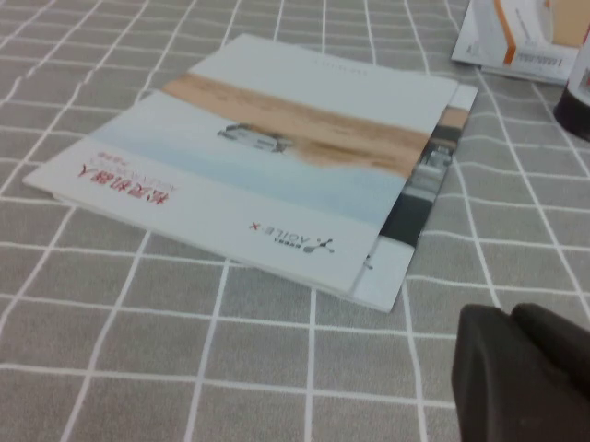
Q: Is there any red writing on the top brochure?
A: Yes, there are red characters printed near one of its corners.
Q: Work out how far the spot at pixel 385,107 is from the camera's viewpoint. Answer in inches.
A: About 18.3 in from the camera.
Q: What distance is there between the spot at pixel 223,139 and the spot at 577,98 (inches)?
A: Best guess: 11.0 in.
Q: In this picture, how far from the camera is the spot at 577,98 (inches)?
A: Depth: 17.4 in.
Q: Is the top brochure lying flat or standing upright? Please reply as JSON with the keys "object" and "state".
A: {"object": "top brochure", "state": "lying flat"}
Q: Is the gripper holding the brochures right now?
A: No, they're resting on the surface.
